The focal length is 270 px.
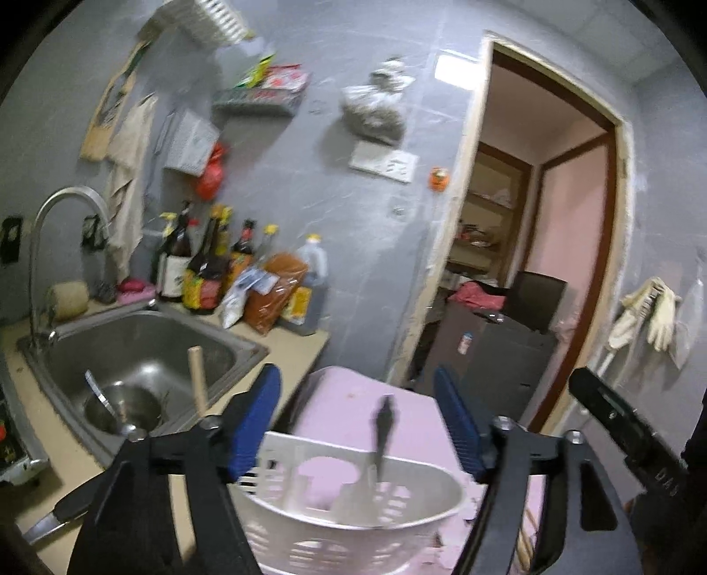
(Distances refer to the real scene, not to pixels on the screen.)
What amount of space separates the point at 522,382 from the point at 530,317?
362mm

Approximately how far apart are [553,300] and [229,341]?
1395 mm

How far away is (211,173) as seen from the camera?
0.641 meters

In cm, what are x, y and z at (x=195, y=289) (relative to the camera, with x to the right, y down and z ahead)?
(-37.1, -2.2, 55.3)

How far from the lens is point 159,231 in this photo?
590mm

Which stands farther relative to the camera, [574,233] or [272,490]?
[574,233]

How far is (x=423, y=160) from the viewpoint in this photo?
66.5 centimetres

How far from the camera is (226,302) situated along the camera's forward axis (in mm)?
588

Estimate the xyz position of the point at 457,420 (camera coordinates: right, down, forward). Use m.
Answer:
(0.036, 0.043, 0.085)

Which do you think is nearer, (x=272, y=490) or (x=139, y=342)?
(x=272, y=490)

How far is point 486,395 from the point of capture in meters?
1.135

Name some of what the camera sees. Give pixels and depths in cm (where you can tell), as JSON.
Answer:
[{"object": "white slotted utensil holder", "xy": [353, 518]}, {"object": "steel sink", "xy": [146, 349], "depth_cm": 49.4}, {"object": "tap", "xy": [73, 191]}, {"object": "wooden chopstick", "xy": [196, 380], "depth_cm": 13.8}, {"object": "metal fork", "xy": [383, 424]}, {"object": "knife", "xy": [61, 513]}]

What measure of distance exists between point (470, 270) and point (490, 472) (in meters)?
2.047

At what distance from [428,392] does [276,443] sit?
1.410 m

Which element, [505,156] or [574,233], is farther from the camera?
[505,156]

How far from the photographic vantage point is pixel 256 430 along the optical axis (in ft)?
0.275

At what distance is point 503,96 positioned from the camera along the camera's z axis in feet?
4.213

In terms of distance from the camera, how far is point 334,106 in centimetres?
65.7
